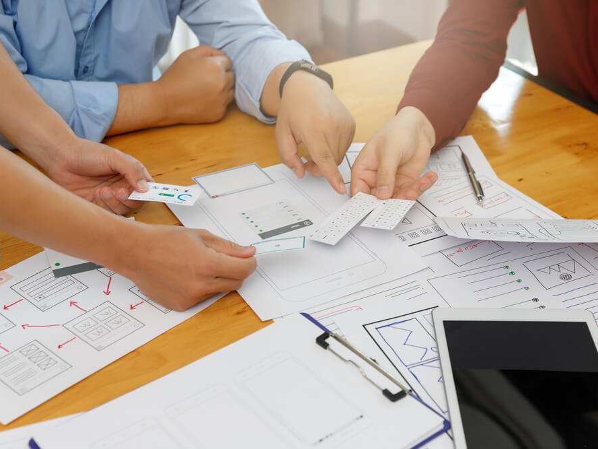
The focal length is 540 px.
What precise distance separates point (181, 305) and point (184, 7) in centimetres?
82

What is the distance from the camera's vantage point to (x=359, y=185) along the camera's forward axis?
86 cm

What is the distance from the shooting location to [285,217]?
816mm

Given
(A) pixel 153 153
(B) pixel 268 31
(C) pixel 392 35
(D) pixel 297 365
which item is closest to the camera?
(D) pixel 297 365

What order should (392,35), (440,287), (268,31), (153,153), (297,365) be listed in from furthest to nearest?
(392,35)
(268,31)
(153,153)
(440,287)
(297,365)

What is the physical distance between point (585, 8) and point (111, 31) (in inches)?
37.0

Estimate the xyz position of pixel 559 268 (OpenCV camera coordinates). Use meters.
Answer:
(0.34, 0.06, 0.72)

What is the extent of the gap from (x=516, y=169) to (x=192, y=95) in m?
0.60

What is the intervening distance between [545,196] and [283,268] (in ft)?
1.47

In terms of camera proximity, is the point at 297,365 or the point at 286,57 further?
the point at 286,57

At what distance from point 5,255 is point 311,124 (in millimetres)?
495

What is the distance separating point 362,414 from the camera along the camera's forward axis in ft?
1.67

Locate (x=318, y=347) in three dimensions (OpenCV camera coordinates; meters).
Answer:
(0.02, 0.13, 0.58)

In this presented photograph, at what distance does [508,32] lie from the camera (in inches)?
44.7

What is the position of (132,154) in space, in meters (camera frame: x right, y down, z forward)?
(-0.30, -0.13, 0.98)

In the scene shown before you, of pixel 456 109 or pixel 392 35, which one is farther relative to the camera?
pixel 392 35

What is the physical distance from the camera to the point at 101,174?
0.84 m

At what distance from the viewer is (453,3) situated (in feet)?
3.76

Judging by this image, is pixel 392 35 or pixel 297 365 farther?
pixel 392 35

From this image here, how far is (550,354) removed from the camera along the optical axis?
56 centimetres

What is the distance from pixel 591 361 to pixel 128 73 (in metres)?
0.98

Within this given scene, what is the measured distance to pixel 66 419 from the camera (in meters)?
0.51

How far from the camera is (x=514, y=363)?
0.55 metres
